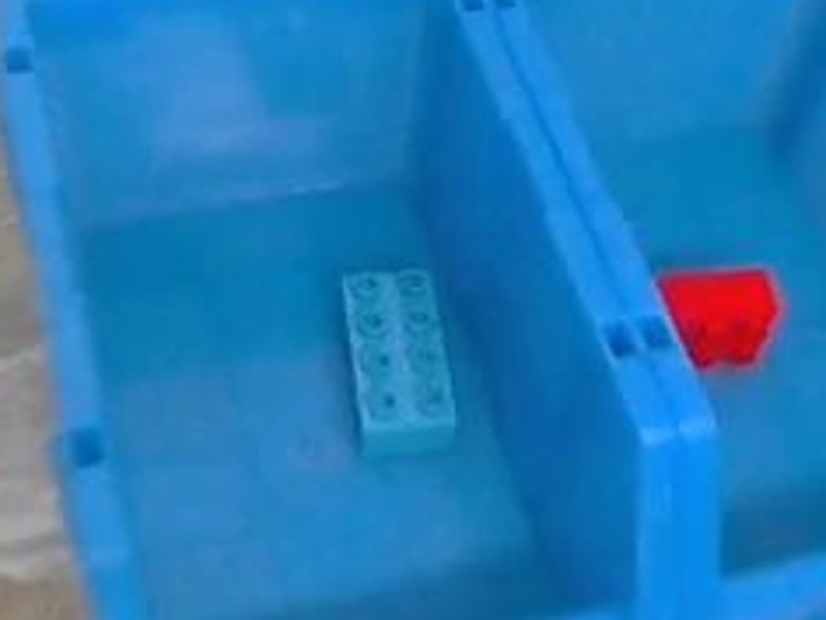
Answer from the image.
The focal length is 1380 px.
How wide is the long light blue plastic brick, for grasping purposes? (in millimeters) 31
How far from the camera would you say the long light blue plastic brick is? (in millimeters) 470
